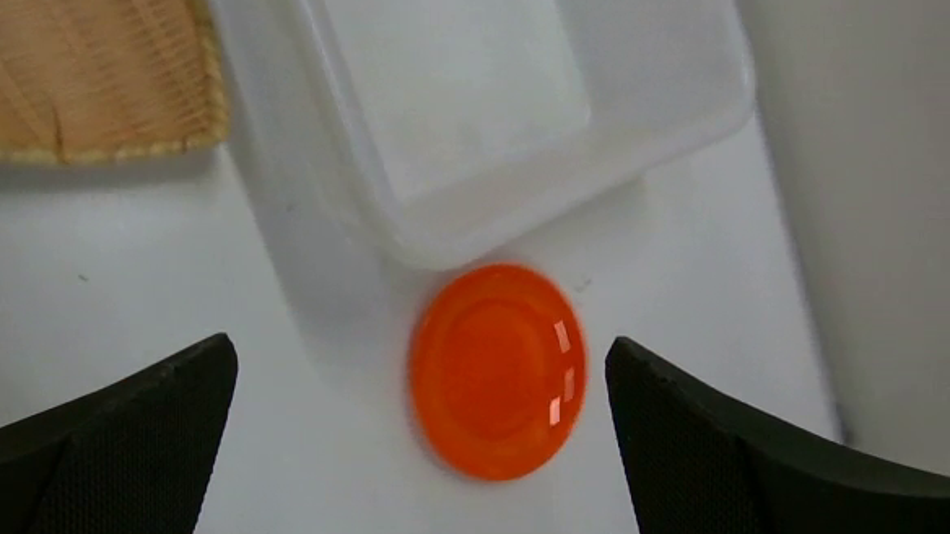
<question>What depth would a depth sensor at the camera report for the small orange plate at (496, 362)? No need to be exact. Say it as you would aloud.</question>
<answer>four hundred sixty millimetres</answer>
<question>Which side of the fingers is the woven dish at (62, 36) on, and how far over? No need to be exact. Say it as you would aloud.</question>
<answer>left by one hundred ninety-four millimetres</answer>
<question>Compared with the jaws, is the small orange plate on the left or the right?</question>
<answer>right</answer>
<question>Determine the axial distance between the fingertips and the woven dish. No need to be exact. Say it as you would aloud.</question>
<answer>two hundred twenty-one millimetres</answer>
